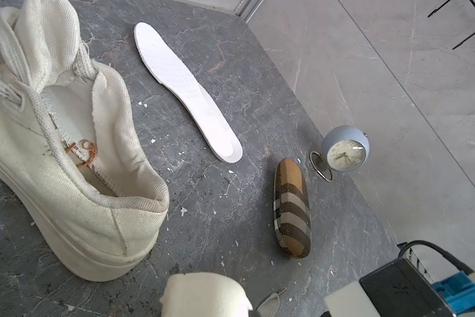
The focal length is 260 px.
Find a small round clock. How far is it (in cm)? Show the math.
Location: (344, 150)
Edges: (330, 131), (349, 171)
Size in pixels = sqrt((349 - 330)**2 + (171 - 131)**2) = 44 px
Physical size ~ 8.8 cm
Distance from the camera = focal length * physical size / size in pixels = 260 * 8.8 / 44 = 52.0 cm
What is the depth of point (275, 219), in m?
0.37
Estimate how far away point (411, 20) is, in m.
0.54
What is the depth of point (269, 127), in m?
0.51
